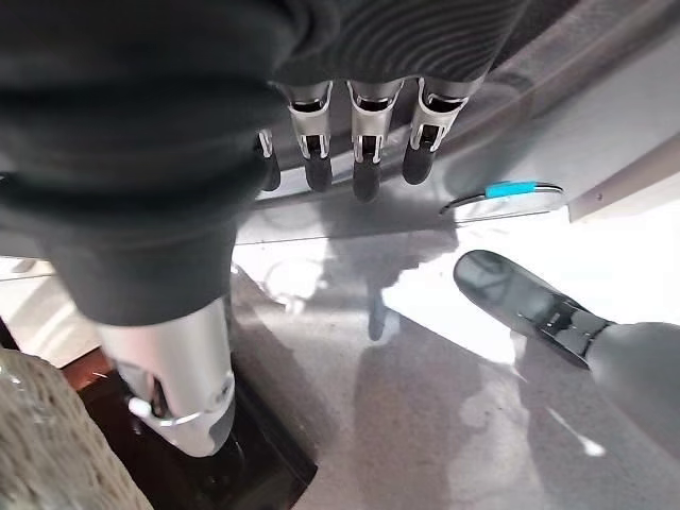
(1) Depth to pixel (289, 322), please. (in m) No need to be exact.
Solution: Around 0.59 m
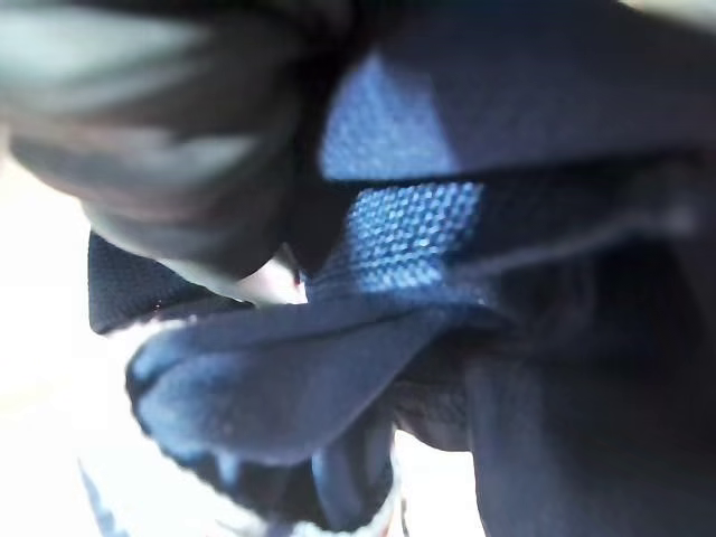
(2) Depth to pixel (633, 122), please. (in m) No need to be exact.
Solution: Around 0.05 m
